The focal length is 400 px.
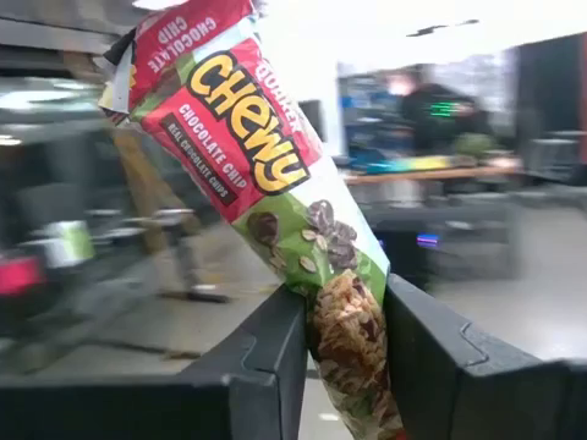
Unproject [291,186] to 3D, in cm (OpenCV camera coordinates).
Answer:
(0.0, -0.7, 8.7)

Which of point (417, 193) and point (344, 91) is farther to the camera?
point (344, 91)

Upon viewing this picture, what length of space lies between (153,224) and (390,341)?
2.811 metres

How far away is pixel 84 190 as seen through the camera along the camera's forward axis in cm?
350.8

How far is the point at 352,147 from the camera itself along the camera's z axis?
11.354ft

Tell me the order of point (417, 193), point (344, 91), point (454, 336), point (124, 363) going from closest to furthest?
point (454, 336), point (124, 363), point (417, 193), point (344, 91)

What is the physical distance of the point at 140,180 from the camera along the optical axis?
3286mm

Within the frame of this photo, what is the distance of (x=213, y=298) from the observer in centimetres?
339.6

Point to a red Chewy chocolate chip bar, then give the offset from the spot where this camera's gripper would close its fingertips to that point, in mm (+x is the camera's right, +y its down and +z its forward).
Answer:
(262,183), offset (-21, -26, -21)

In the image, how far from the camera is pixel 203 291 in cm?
354.8

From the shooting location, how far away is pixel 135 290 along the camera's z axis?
3839 mm

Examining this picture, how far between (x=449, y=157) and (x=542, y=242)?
3.999 ft

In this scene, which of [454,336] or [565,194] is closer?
[454,336]

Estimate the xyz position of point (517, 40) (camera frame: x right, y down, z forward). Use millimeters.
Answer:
(1871, -1495, 3225)

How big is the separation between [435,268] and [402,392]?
3121 mm

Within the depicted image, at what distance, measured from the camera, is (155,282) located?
12.800 ft

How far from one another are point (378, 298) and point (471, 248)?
10.585 ft

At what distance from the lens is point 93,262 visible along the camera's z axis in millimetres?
2342
